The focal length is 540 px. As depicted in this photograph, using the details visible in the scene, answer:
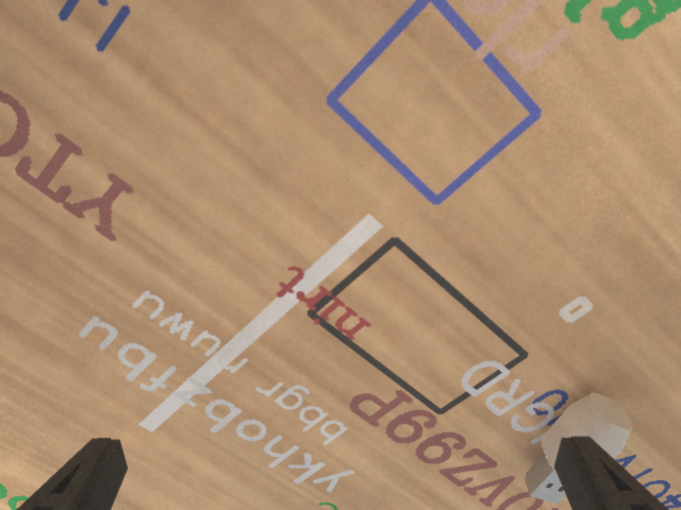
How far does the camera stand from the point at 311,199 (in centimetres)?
10.9

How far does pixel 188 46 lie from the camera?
0.095 metres

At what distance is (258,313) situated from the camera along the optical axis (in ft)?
0.405

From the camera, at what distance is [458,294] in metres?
0.120

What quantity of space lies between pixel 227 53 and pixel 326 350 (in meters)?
0.069

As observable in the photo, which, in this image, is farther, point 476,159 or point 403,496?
point 403,496

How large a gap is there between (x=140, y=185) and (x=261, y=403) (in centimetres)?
6.2

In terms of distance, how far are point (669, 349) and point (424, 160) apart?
76 millimetres

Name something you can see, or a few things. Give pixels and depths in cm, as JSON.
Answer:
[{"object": "plug", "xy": [578, 421], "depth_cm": 12.7}]

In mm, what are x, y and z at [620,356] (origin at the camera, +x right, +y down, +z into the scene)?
(66, 24, 127)

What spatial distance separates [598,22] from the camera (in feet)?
0.300

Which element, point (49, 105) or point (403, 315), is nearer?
point (49, 105)

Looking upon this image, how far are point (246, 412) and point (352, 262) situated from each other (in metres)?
0.053

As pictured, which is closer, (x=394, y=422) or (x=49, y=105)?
(x=49, y=105)

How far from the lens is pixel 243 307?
0.123 metres

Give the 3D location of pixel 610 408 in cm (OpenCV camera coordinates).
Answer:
(6.3, 3.6, 12.8)

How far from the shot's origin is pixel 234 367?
0.432 feet

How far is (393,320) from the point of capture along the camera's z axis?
0.406 ft
